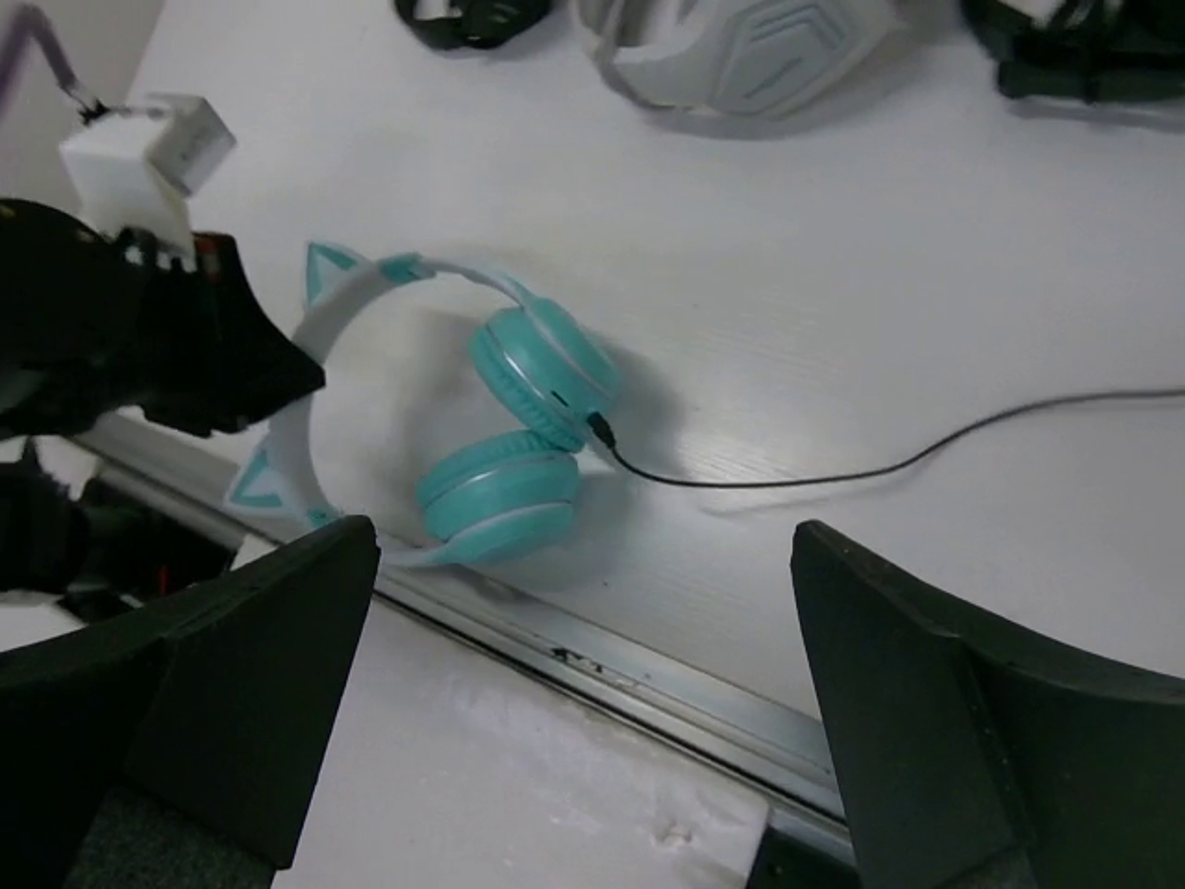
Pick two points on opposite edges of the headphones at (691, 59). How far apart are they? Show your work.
Real size ≈ 15.2 cm
Endpoints: (593, 59), (861, 59)
Size in the image = 861 - 593 = 268 px
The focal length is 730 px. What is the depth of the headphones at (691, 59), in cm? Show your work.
Distance from the camera = focal length × real size / size in the image = 730 × 15.2 / 268 = 41.4 cm
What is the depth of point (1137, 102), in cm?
35.7
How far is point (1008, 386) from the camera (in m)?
0.36
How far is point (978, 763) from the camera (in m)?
0.07
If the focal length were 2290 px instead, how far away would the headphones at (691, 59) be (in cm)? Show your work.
Distance from the camera = focal length × real size / size in the image = 2290 × 15.2 / 268 = 129.9 cm
